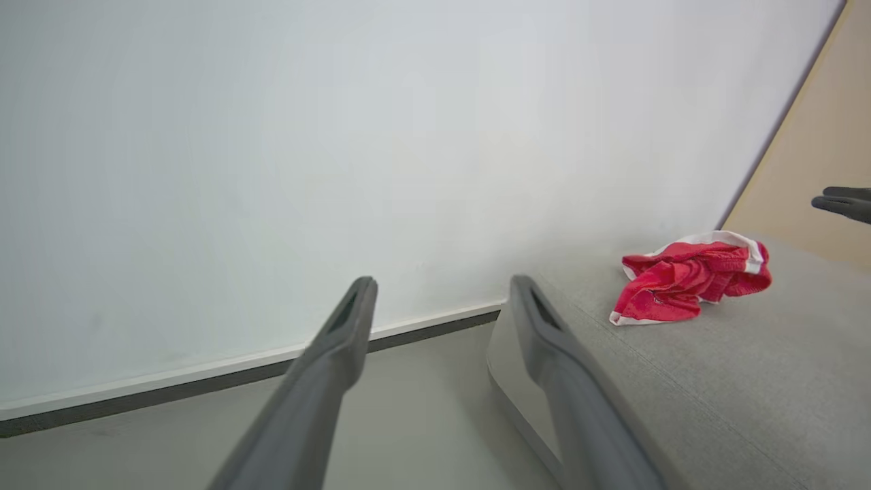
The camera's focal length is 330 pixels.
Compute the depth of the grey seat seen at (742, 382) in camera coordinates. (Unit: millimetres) 359 mm.
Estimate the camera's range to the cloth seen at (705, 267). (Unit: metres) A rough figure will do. 0.43 m.
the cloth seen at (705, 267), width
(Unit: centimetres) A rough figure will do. 10 cm.
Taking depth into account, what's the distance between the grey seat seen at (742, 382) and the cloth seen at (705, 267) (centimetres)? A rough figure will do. 14 cm.
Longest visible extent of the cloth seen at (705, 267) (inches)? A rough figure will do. 8 in.
